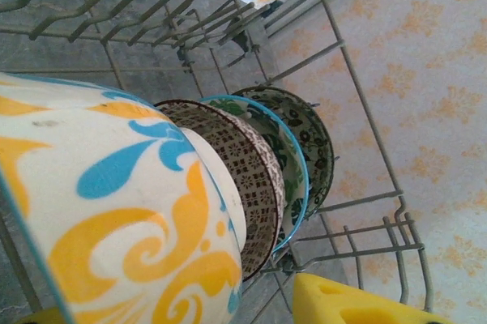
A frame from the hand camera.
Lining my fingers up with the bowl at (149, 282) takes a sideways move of 16 mm to the left.
